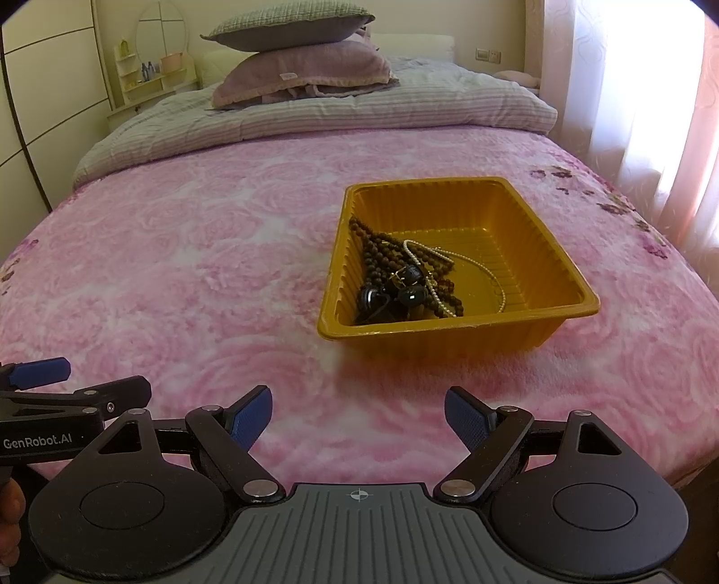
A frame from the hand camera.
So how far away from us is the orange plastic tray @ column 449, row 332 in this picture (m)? 0.223 metres.
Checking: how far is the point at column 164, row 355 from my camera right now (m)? 0.285 metres.
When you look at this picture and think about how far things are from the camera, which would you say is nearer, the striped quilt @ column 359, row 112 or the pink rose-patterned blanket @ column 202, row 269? The pink rose-patterned blanket.
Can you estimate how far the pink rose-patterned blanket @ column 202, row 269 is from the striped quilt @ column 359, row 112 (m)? 0.571 metres.
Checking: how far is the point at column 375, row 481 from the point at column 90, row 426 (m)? 0.167 metres.
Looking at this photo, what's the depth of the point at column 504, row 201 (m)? 0.362 metres.
